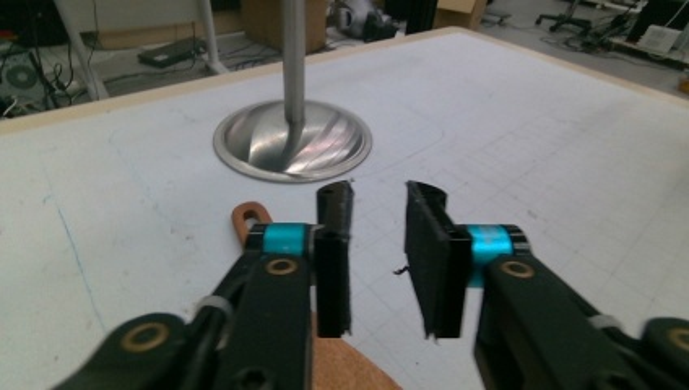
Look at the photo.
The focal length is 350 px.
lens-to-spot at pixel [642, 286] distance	0.23 metres
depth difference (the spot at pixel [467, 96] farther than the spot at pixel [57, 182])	0.18 metres
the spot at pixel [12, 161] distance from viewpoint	0.28 metres
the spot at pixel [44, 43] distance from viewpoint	2.00 metres
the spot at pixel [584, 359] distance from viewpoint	0.05 metres
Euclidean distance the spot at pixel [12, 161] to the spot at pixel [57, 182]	0.05 metres
